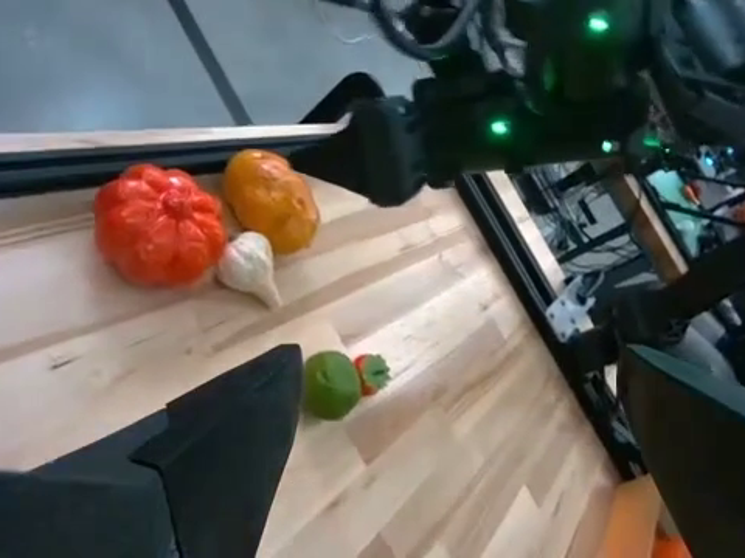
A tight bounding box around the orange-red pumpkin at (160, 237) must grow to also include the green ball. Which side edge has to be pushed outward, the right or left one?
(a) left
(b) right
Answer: b
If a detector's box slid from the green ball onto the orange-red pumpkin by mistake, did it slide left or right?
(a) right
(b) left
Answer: b
